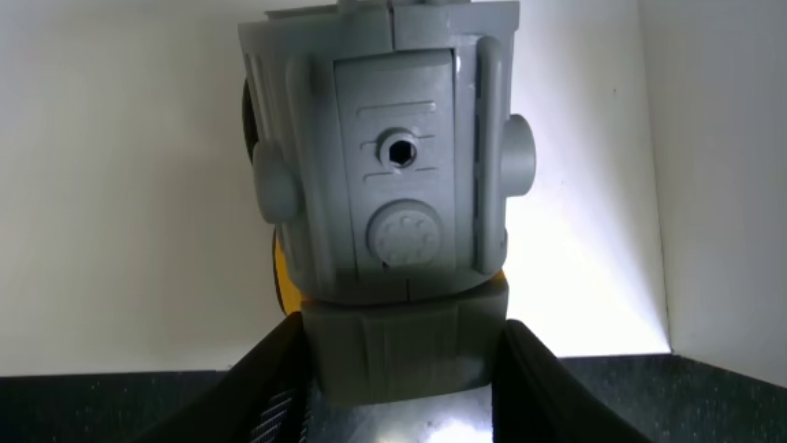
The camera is 15 cm above the shelf.
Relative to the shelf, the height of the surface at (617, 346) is 0 cm.
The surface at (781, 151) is 4 cm above the shelf.
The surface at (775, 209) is 4 cm above the shelf.
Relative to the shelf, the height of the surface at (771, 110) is 4 cm.
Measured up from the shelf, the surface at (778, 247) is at 4 cm.
